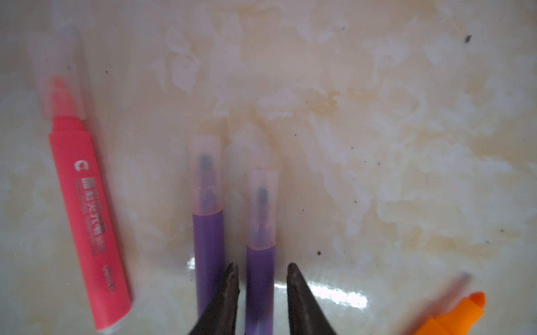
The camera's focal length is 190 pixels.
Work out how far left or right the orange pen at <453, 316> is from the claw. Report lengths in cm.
10.0 centimetres right
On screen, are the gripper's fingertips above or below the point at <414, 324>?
Above
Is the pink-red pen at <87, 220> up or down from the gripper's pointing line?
Up
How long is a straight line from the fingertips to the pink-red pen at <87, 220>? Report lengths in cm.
About 8.9 centimetres
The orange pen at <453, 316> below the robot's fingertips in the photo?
Yes
